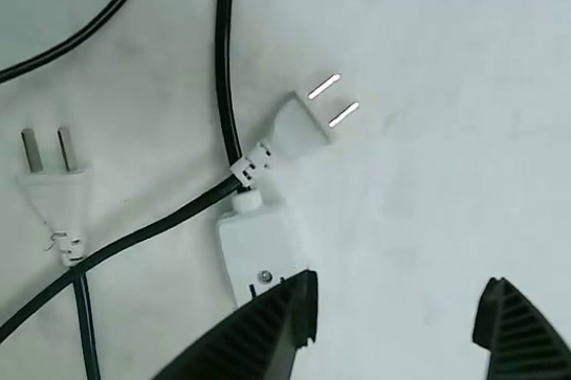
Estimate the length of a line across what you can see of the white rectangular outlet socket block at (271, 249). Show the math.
Physical size ~ 3.0 cm
Endpoints: (225, 263), (299, 241)
Size in the image = sqrt((299 - 225)**2 + (263 - 241)**2) = 77 px
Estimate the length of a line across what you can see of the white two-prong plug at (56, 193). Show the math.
Physical size ~ 2.4 cm
Endpoints: (32, 204), (87, 180)
Size in the image = sqrt((87 - 32)**2 + (204 - 180)**2) = 60 px
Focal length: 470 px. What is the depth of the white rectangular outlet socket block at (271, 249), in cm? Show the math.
Depth = focal length * physical size / size in the image = 470 * 3.0 / 77 = 18.3 cm
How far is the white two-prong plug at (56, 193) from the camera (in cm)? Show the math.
Depth = focal length * physical size / size in the image = 470 * 2.4 / 60 = 18.8 cm
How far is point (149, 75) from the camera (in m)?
0.179
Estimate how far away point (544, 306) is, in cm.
21.9
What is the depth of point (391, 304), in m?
0.212
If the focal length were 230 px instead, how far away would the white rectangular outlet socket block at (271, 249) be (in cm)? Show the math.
Depth = focal length * physical size / size in the image = 230 * 3.0 / 77 = 9.0 cm
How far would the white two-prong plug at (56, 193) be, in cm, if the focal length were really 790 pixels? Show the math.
Depth = focal length * physical size / size in the image = 790 * 2.4 / 60 = 31.6 cm
